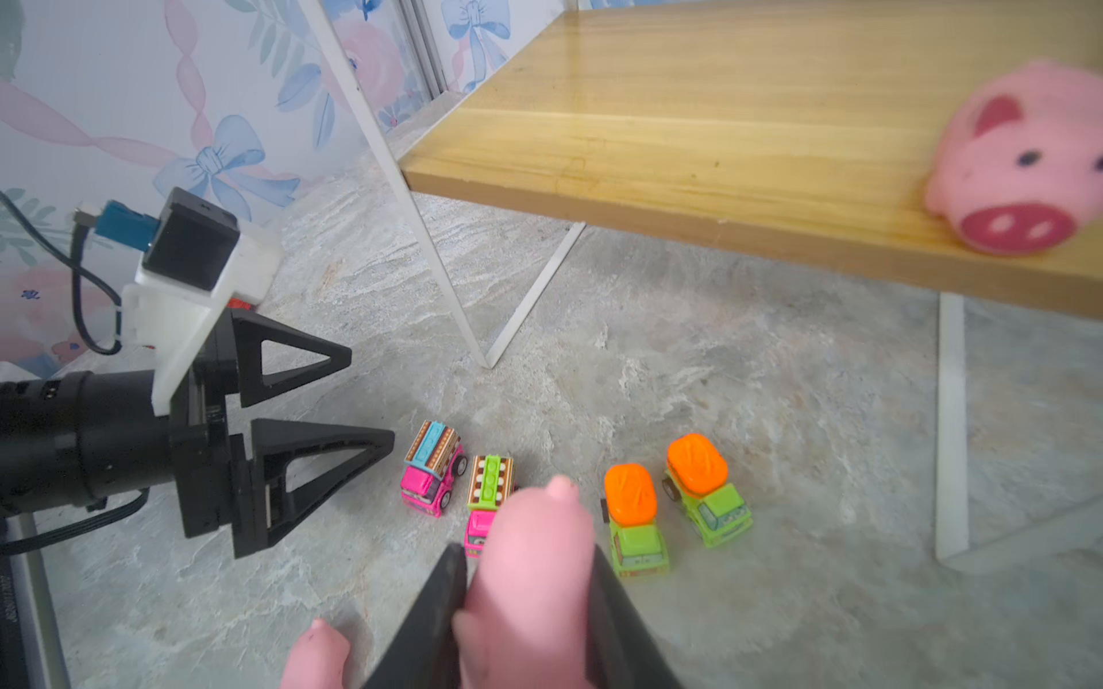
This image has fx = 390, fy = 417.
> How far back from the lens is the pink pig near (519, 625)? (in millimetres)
73 millimetres
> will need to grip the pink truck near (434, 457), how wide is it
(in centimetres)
3.5 centimetres
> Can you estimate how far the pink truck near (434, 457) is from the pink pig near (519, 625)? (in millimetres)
180 millimetres
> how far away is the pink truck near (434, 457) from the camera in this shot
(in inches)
9.6 inches
